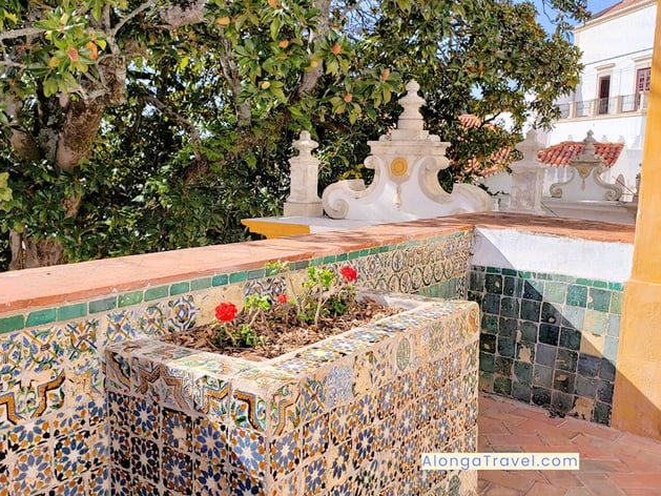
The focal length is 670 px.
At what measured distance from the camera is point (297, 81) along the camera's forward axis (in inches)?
284

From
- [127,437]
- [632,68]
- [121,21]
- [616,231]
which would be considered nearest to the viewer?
[127,437]

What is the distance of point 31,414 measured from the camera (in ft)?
5.84

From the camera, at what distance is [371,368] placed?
204 centimetres

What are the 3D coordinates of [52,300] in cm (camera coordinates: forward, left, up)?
(181, 75, -14)

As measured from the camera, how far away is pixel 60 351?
6.06 feet

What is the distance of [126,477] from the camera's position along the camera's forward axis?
2.00 m

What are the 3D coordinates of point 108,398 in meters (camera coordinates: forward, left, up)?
(1.99, 0.66, -0.45)

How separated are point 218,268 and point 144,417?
2.04 ft

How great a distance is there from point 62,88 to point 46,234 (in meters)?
2.09

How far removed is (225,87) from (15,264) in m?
3.40

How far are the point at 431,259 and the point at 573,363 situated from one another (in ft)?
3.20

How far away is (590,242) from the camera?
11.9 feet

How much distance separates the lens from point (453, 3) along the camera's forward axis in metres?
6.04

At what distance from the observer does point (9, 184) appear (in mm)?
5605

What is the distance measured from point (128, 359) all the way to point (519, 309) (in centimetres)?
262

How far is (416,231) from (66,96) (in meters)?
3.71

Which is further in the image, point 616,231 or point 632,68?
point 632,68

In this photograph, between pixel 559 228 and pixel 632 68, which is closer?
pixel 559 228

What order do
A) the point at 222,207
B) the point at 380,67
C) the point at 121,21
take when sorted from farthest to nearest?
the point at 222,207, the point at 380,67, the point at 121,21

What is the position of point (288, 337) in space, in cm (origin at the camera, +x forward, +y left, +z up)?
(229, 14, -31)

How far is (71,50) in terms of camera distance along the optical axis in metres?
3.80
